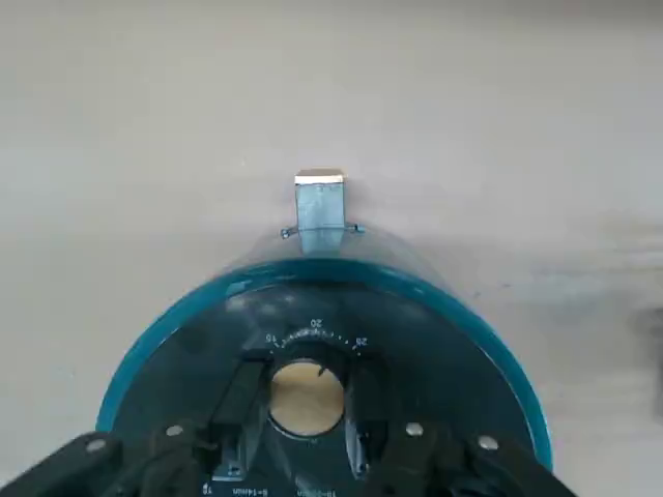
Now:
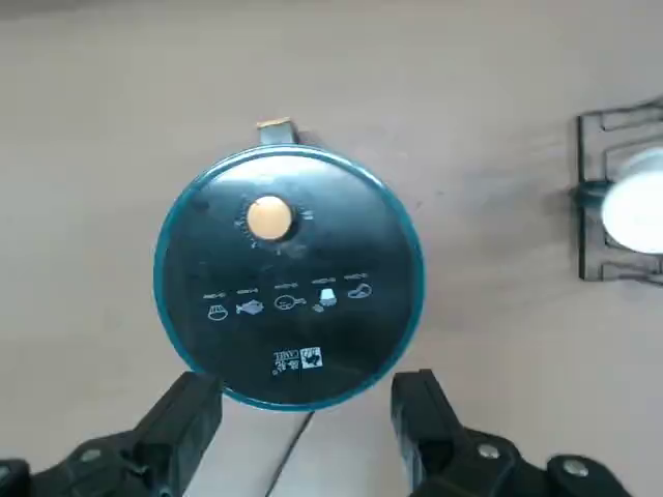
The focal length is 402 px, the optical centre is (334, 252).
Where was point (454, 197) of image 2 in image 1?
[523, 293]
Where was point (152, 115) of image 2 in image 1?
[156, 128]
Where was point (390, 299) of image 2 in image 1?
out of view
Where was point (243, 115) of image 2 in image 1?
[273, 147]
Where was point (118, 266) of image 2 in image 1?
[83, 309]
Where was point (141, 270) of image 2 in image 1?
[111, 319]
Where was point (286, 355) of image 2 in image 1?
out of view
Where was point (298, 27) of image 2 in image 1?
[362, 48]
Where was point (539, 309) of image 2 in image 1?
[605, 447]
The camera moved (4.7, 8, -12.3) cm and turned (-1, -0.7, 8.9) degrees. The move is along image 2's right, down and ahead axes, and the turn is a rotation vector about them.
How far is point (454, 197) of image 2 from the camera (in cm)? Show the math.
Same point in image 1: (523, 293)
Lens distortion: small
Without the rotation = (523, 293) rotated by (1, 0.7, -8.9) degrees = (532, 256)
Parallax in x = 532 - 454 = 78 px
Pixels from centre = 532 - 334 = 198 px
Depth = (focal length · move right - pixels from centre · move ahead) / parallax = (402 · 4.7 - 198 · (-12.3)) / 78 = (1889.4 - (-2435.4)) / 78 = 4324.8 / 78 = 55.4 cm
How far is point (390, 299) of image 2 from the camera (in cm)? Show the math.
Same point in image 1: out of view, so can't triangulate
Estimated depth ≈ 30.6 cm
